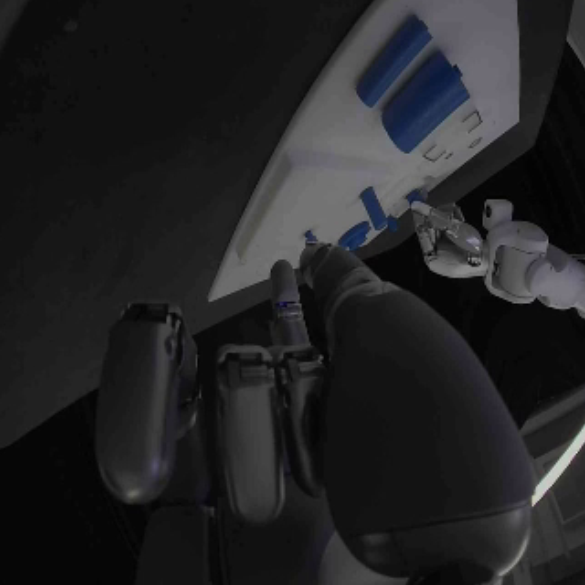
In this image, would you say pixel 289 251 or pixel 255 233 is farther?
pixel 289 251

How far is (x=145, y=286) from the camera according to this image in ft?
0.64

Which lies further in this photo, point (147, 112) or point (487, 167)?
point (487, 167)

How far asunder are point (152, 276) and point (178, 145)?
0.11 m

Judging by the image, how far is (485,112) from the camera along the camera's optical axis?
0.19m

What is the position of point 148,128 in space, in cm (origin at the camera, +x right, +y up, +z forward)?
(-6.5, 5.8, 9.4)

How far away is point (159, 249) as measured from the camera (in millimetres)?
171

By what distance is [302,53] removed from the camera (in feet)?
0.33

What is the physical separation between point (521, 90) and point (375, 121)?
0.22 m

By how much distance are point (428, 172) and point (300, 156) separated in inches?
9.72

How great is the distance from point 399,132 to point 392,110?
1.3 centimetres

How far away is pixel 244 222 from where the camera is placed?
19.5 centimetres

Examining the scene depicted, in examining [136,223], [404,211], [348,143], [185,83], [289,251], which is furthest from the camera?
[404,211]

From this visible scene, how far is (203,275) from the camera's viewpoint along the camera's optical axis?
9.82 inches

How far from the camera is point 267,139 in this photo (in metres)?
0.14

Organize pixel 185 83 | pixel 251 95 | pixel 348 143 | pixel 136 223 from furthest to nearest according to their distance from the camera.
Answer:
pixel 348 143 > pixel 136 223 > pixel 251 95 > pixel 185 83

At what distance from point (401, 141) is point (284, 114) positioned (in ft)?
0.26

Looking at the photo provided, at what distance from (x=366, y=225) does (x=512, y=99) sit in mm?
259

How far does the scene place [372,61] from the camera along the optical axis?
0.356ft

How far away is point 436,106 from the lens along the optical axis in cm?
12.0

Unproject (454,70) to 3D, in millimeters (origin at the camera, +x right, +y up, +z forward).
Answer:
(90, 112, 106)

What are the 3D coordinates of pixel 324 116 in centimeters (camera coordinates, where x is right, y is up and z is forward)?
(1.6, 8.5, 13.4)

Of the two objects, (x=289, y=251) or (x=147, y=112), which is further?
(x=289, y=251)
